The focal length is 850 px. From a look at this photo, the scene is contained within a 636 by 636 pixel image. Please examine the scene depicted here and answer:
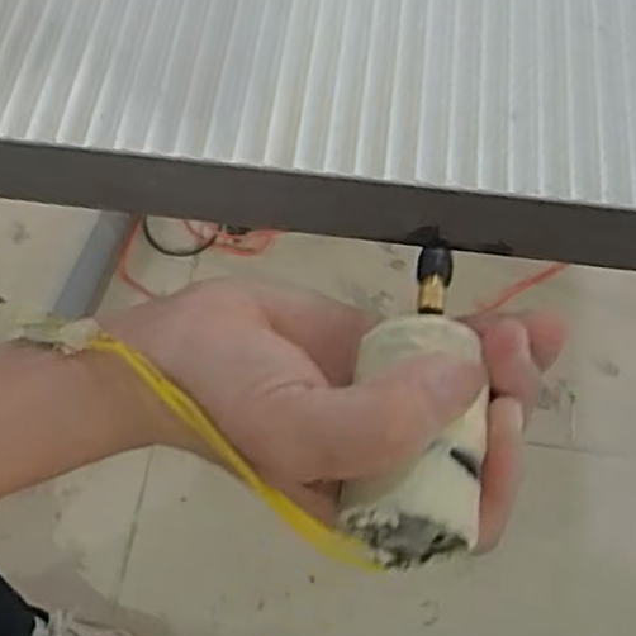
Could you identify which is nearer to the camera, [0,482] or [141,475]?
[0,482]

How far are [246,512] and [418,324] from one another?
0.994 m

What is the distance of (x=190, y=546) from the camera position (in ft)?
3.978

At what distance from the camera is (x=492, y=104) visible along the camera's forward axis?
32.7 cm

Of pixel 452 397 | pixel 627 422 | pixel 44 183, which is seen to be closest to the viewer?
pixel 452 397

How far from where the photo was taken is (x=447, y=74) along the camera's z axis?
1.105ft

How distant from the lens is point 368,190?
0.310 meters

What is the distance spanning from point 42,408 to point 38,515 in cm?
100.4

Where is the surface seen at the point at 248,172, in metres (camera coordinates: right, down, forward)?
(-0.025, -0.053, 0.310)

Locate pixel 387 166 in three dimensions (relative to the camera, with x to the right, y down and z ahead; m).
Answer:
(0.025, -0.056, 0.311)

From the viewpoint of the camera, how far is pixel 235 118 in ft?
1.054

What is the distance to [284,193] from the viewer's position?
1.035 ft

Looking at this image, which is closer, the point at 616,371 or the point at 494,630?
the point at 494,630

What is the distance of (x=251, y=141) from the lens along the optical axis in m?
0.315

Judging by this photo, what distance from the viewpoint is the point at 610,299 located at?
138.1 centimetres

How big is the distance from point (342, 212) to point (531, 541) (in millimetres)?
1006

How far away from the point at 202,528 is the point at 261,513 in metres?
0.088

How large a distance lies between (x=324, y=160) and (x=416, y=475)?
0.410ft

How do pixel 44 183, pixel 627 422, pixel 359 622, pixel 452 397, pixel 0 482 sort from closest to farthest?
pixel 452 397 → pixel 0 482 → pixel 44 183 → pixel 359 622 → pixel 627 422

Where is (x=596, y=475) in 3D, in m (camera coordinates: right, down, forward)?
(0.410, 0.232, 1.264)

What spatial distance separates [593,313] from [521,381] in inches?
45.93

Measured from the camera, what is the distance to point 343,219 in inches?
12.93

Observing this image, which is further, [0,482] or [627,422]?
[627,422]
